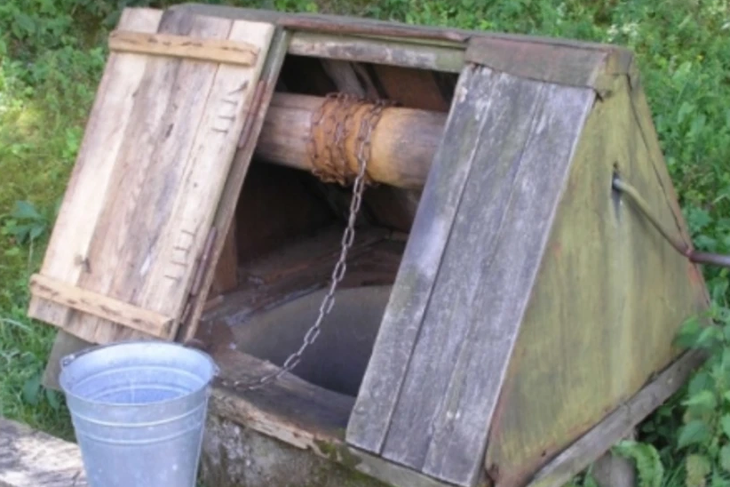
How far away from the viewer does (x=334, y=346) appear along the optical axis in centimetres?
434

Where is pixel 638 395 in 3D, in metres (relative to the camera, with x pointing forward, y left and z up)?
(3.34, -0.86, -0.48)

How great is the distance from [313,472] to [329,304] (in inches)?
33.6

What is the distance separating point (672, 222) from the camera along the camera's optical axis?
3470 mm

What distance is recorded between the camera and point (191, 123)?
11.1 feet

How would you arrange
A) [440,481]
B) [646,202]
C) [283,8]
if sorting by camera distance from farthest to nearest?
1. [283,8]
2. [646,202]
3. [440,481]

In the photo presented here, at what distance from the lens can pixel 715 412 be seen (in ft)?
11.3

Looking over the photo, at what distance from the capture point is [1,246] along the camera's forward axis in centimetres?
467

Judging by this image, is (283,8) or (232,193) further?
(283,8)

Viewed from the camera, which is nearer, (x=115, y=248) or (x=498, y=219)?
(x=498, y=219)

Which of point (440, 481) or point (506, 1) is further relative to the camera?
point (506, 1)

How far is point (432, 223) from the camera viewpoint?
2.85 meters

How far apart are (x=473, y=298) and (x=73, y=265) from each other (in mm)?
1499

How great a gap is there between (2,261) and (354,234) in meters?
1.57

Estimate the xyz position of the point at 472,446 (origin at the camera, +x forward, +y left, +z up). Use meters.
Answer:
(2.64, -0.27, -0.51)

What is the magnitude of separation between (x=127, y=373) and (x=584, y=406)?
4.31ft

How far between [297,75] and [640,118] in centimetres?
149

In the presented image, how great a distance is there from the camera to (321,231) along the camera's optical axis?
182 inches

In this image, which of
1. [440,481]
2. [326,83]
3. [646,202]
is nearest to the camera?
[440,481]

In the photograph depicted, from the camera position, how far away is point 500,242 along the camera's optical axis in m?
2.74

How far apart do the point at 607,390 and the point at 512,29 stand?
340cm

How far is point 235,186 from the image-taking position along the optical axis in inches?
130

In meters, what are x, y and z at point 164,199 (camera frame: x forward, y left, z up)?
(3.36, 0.65, 0.14)
